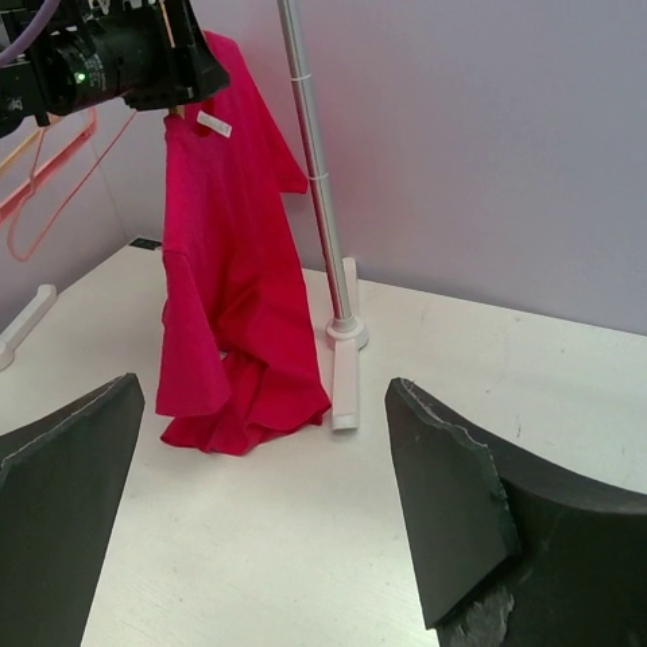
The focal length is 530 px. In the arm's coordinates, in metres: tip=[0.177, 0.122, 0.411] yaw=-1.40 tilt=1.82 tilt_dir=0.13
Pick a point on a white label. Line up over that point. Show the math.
White label: at (205, 120)
Going straight down, the gripper lands: below the picture
Gap right in the picture ≈ -0.075 m
Gap up in the picture ≈ 0.419 m
Picture right, in the arm's axes = (cos(yaw), sin(yaw)) = (cos(-1.40), sin(-1.40)) = (0.170, -0.985)
Picture up, in the arm's axes = (-sin(yaw), cos(yaw)) = (0.985, 0.170)
Move = gap right × picture right + gap up × picture up = -0.075 × (0.170, -0.985) + 0.419 × (0.985, 0.170) = (0.400, 0.145) m
Target = tip + move = (0.177, 0.122) + (0.400, 0.145) = (0.577, 0.267) m
Length of the move = √(0.400² + 0.145²) = 0.425 m
Lined up to begin with (within 0.02 m)? 0.425 ≥ 0.02, so no
